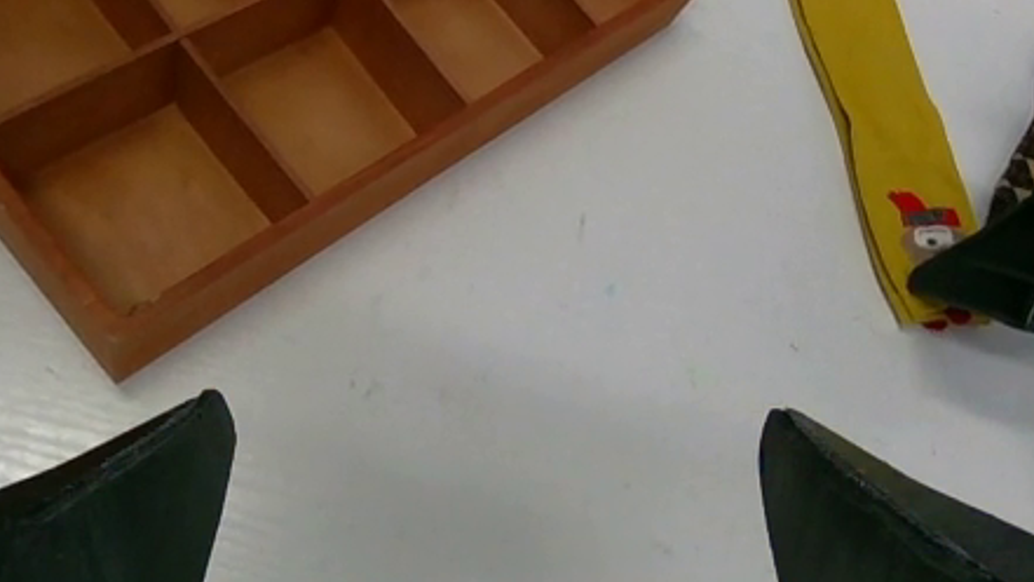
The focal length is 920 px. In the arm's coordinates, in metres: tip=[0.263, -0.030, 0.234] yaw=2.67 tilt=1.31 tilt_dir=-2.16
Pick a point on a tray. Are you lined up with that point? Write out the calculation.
Tray: at (162, 62)
Where the gripper would land if lowered straight down: (282, 580)
Gap right in the image: about -0.073 m
Gap up in the image: about 0.186 m
Image right, in the arm's axes = (cos(yaw), sin(yaw)) = (cos(2.67), sin(2.67)) = (-0.891, 0.454)
Image up, in the arm's axes = (-sin(yaw), cos(yaw)) = (-0.454, -0.891)
Move = gap right * image right + gap up * image up = -0.073 * (-0.891, 0.454) + 0.186 * (-0.454, -0.891) = (-0.019, -0.199) m
New position = tip + move = (0.263, -0.030) + (-0.019, -0.199) = (0.244, -0.229) m
Length of the move = sqrt((-0.019)^2 + (-0.199)^2) = 0.200 m
Lined up (within 0.02 m)? 0.200 >= 0.02, so no
